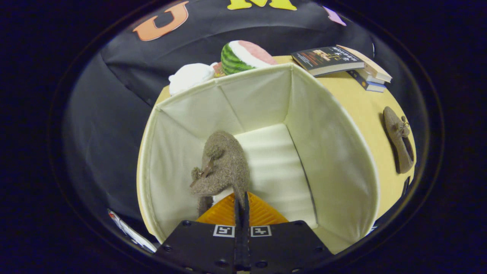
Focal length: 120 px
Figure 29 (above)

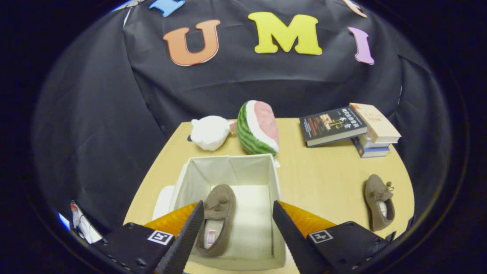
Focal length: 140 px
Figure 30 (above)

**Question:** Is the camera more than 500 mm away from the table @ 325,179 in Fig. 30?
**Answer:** No

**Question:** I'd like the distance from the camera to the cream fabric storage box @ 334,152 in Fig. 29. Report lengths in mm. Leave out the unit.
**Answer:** 102

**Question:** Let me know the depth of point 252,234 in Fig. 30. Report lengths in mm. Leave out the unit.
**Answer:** 269

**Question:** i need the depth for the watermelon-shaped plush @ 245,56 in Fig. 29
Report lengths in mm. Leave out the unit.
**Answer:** 227

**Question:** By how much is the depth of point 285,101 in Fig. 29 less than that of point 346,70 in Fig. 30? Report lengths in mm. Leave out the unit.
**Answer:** 356

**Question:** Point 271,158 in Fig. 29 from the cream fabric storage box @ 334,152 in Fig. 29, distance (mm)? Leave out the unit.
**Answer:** 145

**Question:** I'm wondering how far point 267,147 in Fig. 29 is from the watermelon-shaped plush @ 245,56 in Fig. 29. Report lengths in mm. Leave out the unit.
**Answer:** 248

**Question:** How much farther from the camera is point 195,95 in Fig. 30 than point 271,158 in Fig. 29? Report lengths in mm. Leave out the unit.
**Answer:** 523

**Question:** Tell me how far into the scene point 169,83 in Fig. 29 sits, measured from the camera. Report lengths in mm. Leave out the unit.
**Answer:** 557

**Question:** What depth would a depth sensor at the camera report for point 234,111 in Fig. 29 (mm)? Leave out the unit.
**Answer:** 191

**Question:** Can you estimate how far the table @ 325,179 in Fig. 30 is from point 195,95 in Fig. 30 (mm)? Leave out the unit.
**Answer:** 799

